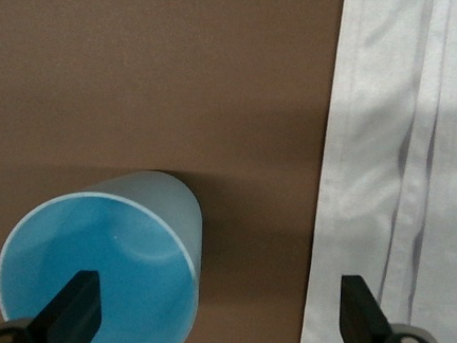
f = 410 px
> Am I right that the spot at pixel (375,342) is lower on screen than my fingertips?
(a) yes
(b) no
a
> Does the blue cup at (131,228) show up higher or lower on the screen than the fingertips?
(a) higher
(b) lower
a
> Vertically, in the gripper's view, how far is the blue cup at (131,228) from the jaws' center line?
up 0.2 inches
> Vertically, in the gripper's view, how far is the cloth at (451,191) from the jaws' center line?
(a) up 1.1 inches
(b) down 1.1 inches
a
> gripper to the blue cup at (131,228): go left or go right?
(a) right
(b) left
b
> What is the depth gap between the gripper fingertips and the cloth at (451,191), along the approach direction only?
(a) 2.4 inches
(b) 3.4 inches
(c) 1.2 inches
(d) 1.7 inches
a
